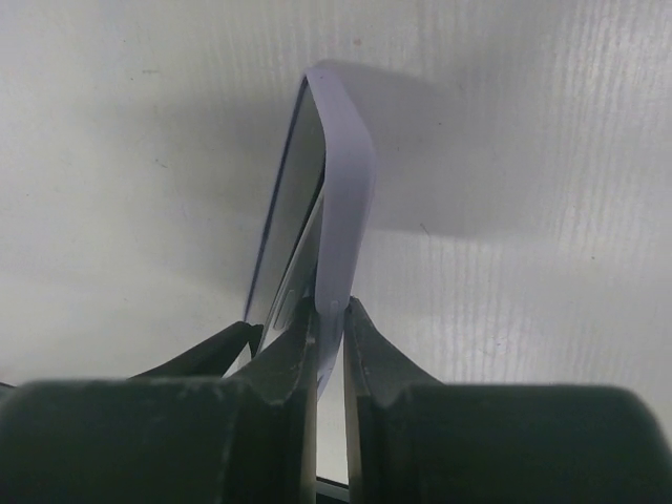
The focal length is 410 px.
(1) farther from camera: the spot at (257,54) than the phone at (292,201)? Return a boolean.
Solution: false
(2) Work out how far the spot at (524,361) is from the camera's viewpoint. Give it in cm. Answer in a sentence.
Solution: The spot at (524,361) lies at roughly 18.2 cm from the camera.
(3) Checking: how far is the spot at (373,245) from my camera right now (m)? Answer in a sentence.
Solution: The spot at (373,245) sits 0.182 m from the camera.
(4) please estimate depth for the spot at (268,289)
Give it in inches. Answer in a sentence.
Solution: Looking through the camera, the spot at (268,289) is about 8.6 in away.
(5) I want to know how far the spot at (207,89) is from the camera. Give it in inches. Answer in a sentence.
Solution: The spot at (207,89) sits 6.8 in from the camera.
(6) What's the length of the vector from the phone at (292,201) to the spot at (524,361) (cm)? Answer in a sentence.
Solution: The 3D distance between the phone at (292,201) and the spot at (524,361) comes to 12.7 cm.
